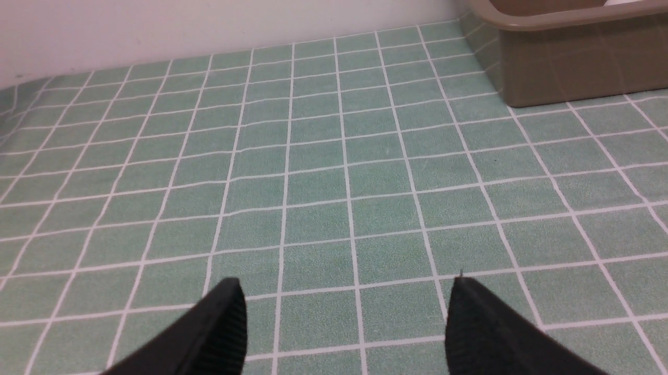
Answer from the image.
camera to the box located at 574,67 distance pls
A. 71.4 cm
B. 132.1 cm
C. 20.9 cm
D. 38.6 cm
D
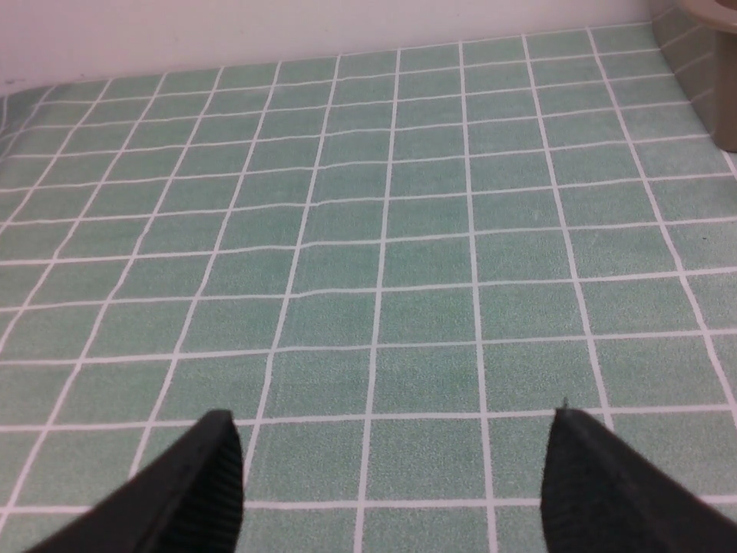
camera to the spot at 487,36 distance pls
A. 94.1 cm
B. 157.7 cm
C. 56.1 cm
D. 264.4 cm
C
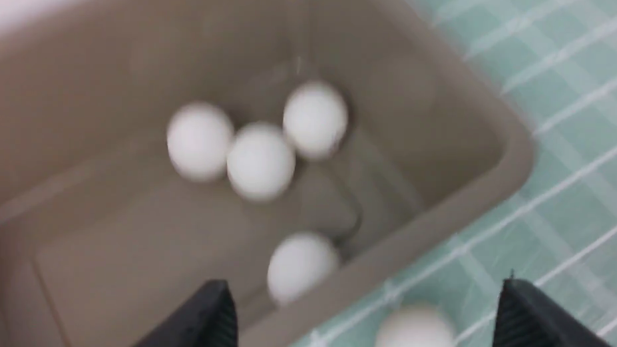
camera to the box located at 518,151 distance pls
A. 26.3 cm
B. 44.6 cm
A
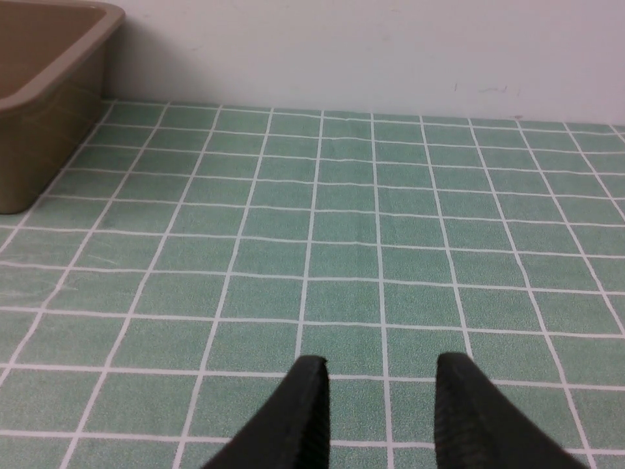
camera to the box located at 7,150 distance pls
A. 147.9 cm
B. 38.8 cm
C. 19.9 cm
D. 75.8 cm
B
